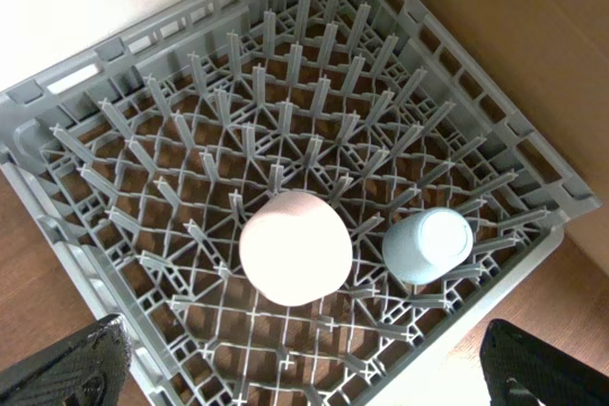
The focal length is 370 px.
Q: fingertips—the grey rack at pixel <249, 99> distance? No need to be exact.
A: 44 cm
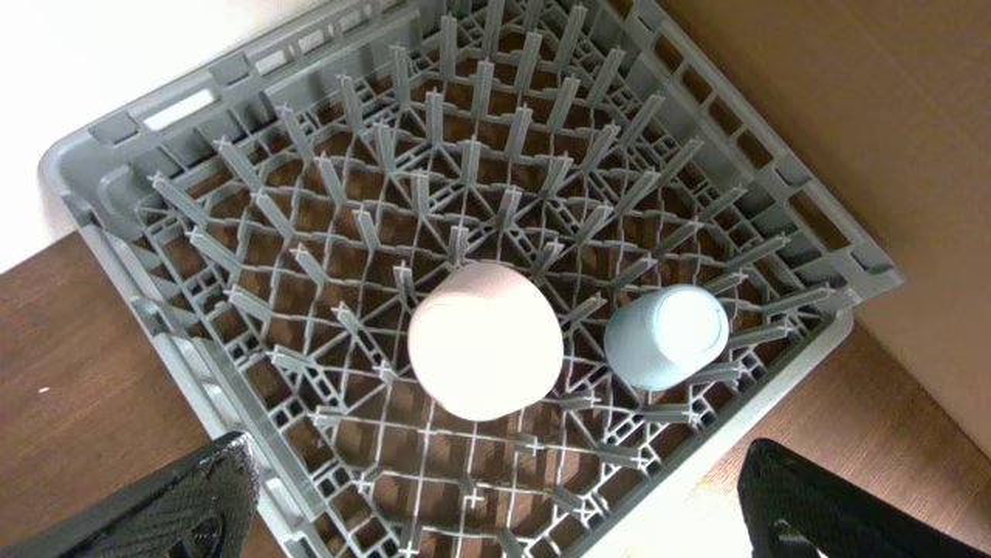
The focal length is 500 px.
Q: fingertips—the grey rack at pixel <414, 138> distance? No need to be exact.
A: 43 cm
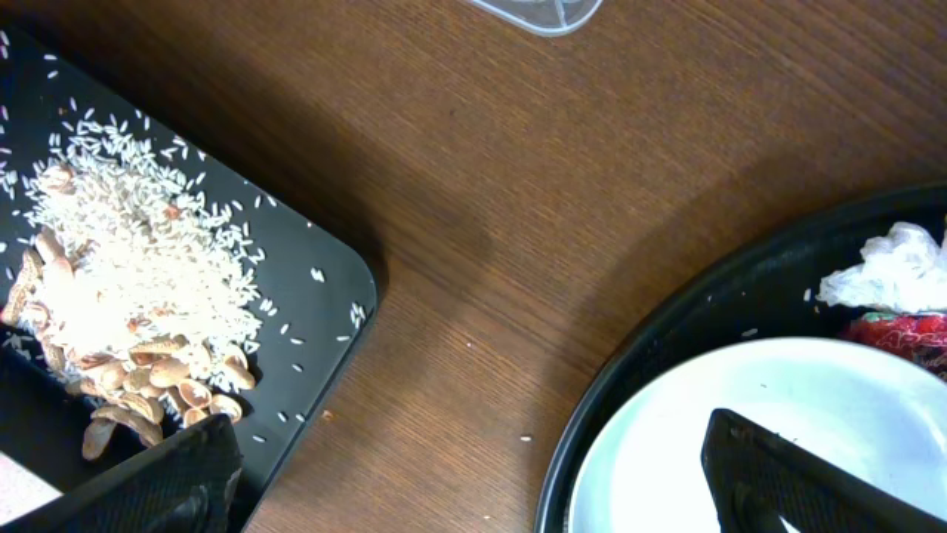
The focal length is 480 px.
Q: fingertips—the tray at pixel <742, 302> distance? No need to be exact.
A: 17 cm
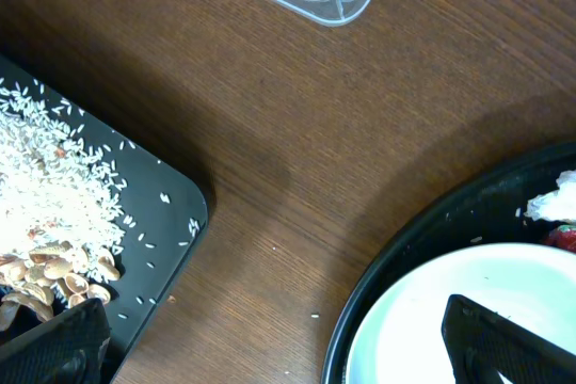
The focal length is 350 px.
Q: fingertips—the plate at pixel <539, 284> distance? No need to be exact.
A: 21 cm
